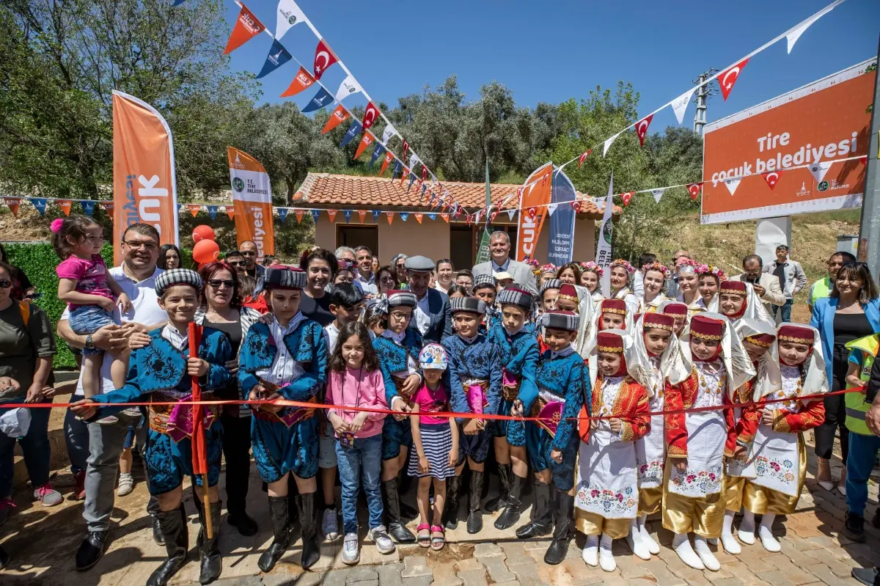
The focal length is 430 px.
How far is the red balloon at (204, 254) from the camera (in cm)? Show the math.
Edge pixels: (192, 253), (219, 253)
Real size ≈ 25.6 cm
Size in pixels = 219 − 192 = 27 px
Depth = focal length × real size / size in pixels = 430 × 25.6 / 27 = 407.7 cm
